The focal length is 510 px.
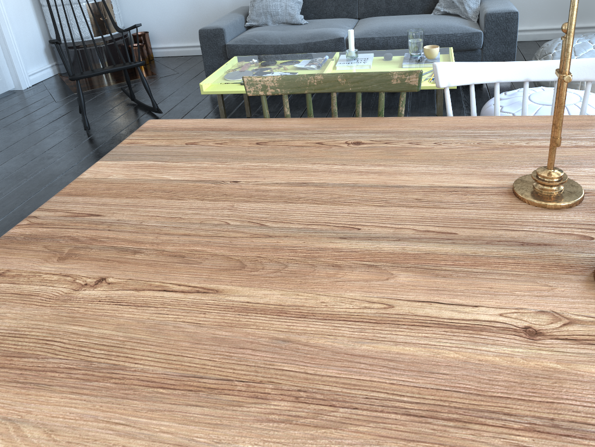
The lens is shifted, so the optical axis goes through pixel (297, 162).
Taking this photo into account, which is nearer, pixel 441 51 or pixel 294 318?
pixel 294 318

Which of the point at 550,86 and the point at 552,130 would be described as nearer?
the point at 552,130

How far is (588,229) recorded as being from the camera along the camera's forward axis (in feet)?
2.60

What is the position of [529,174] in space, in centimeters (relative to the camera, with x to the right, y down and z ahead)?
(43, 2, 94)

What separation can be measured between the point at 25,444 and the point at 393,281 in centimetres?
48

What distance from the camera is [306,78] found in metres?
1.36

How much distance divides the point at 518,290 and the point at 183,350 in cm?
45

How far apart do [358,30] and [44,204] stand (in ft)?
10.5

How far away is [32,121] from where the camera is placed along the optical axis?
3.89m

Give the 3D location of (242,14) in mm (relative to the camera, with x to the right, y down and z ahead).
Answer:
(-480, -1292, 4468)

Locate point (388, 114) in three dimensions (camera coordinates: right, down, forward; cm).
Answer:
(58, -30, 328)

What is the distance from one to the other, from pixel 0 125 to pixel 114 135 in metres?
1.11

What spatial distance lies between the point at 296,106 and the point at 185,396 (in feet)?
10.1

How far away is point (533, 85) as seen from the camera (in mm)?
3521

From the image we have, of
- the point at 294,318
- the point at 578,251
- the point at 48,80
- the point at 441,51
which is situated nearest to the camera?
the point at 294,318

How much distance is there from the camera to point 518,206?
87cm

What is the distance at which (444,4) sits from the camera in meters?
4.05

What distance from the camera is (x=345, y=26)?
13.5 feet

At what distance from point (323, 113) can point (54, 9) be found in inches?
118

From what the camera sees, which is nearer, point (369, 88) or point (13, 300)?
point (13, 300)

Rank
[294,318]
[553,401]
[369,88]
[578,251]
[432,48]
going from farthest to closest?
[432,48] > [369,88] > [578,251] > [294,318] > [553,401]

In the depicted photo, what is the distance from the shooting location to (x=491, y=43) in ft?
11.8

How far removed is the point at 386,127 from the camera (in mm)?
1227
